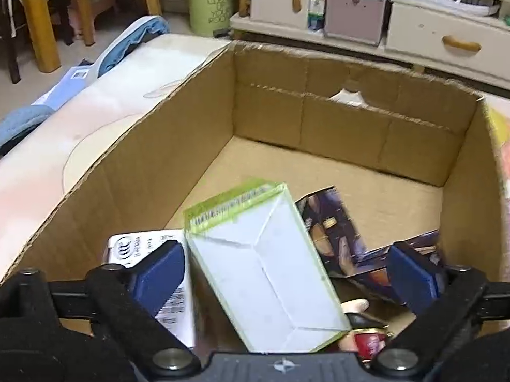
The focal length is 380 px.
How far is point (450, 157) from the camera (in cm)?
27.4
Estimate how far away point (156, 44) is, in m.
0.527
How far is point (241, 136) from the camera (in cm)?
33.4
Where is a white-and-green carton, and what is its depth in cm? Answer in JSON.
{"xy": [267, 261], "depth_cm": 13.6}
